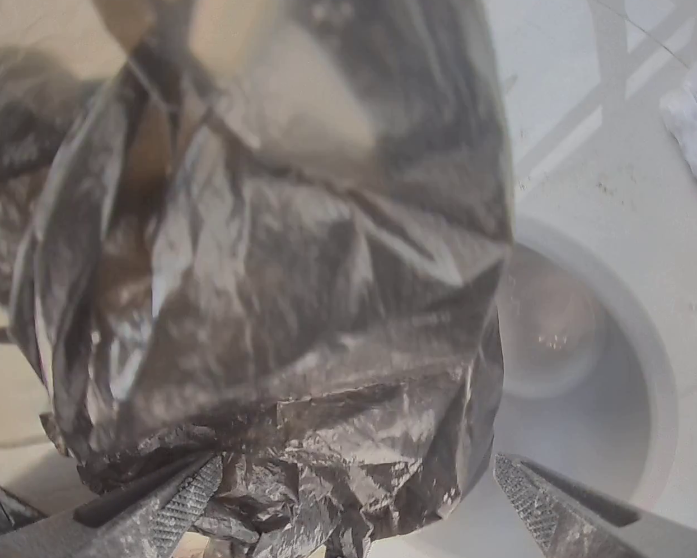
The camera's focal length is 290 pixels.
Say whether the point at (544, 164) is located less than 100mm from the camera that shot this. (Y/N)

N

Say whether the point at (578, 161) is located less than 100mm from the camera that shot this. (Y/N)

N

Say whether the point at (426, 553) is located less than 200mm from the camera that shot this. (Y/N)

N

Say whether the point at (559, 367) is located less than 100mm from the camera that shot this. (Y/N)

N

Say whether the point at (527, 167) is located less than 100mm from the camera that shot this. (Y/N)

N

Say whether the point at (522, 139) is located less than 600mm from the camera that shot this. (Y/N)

Y

